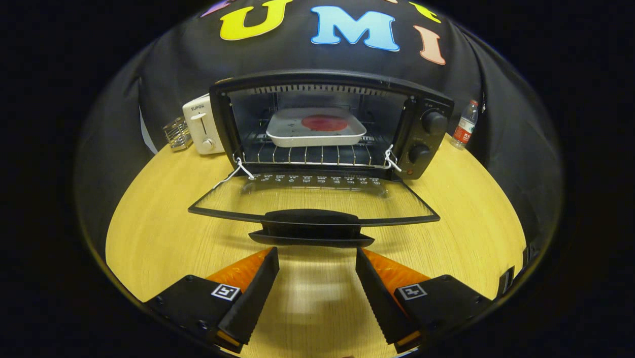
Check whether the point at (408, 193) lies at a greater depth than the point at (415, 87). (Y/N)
Y
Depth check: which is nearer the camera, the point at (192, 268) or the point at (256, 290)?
the point at (256, 290)
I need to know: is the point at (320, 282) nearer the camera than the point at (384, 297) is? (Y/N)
N
